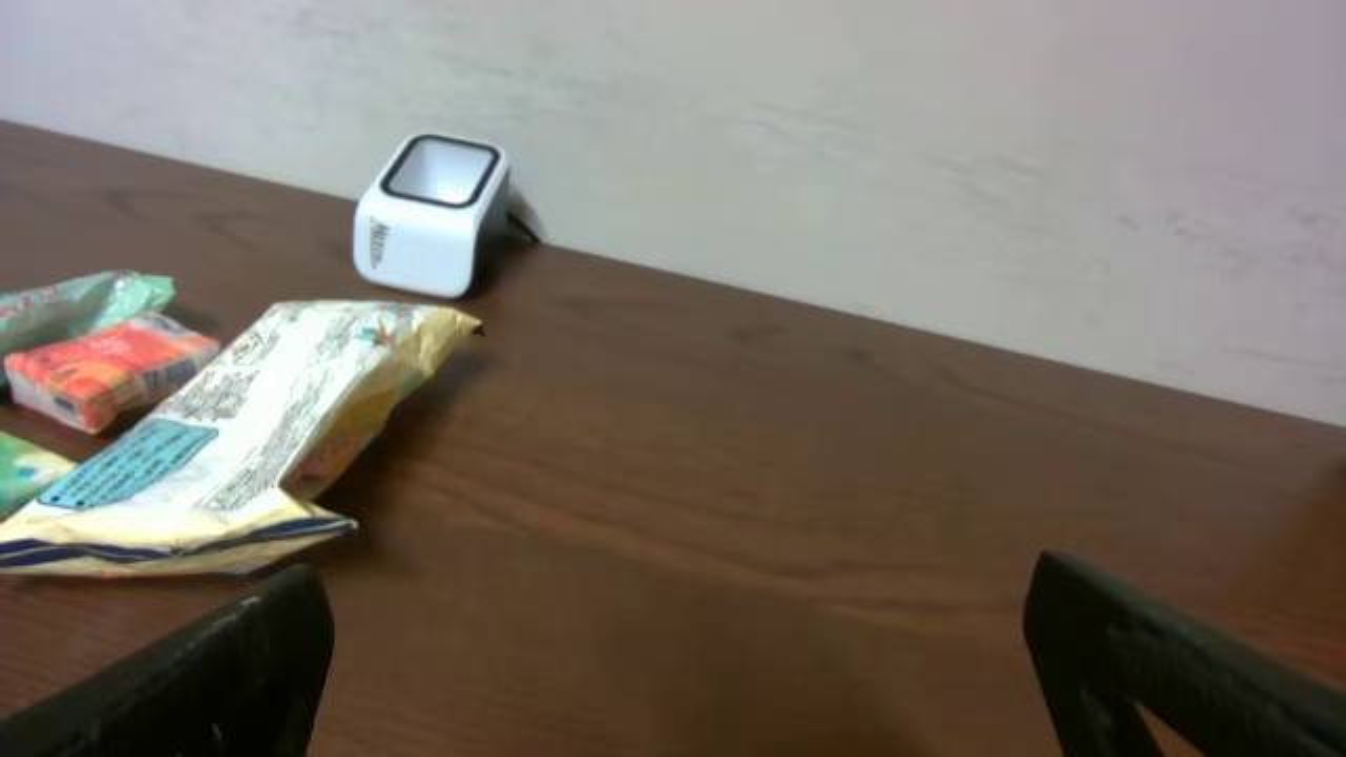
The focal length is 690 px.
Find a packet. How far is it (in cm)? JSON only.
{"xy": [184, 503], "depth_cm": 24.5}
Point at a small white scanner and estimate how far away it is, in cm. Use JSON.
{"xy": [432, 209], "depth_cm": 48.3}
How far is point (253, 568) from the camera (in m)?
0.28
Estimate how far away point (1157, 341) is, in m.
0.59
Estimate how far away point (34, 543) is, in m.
0.23
